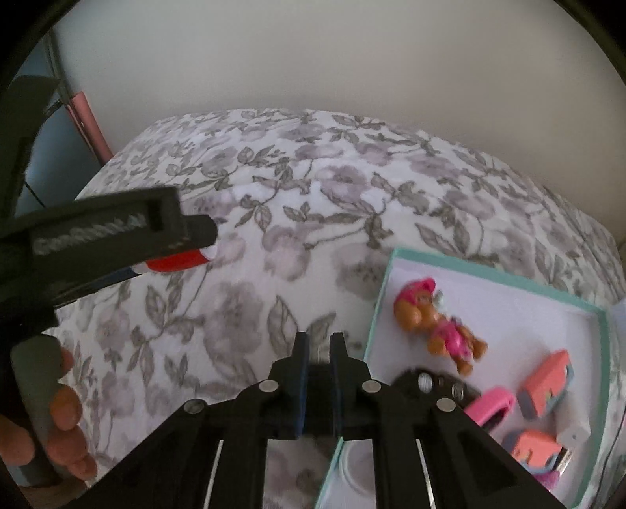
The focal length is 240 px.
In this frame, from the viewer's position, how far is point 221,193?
27.5cm

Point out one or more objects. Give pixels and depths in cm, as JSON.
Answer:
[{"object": "box", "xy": [489, 274], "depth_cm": 16.3}]

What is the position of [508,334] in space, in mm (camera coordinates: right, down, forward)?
(169, 65, 151)

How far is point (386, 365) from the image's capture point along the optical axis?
0.157 meters

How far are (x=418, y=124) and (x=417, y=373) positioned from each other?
40.7 cm

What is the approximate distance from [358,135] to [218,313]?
30.9cm

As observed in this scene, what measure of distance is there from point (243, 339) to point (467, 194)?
0.960 feet

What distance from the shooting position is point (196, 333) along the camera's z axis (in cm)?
18.9

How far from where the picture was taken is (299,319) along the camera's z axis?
0.188 metres

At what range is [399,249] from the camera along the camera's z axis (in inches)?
7.04

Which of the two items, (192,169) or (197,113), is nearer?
(192,169)

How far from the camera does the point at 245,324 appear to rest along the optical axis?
19.0 cm

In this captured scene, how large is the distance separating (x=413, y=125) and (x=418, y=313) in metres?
0.373

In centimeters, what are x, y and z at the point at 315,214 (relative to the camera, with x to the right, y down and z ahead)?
(0.3, -4.2, 24.8)

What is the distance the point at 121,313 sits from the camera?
8.12 inches

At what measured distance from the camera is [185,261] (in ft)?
0.418

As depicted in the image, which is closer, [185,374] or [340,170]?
[185,374]

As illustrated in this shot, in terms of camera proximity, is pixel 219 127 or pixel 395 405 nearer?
pixel 395 405
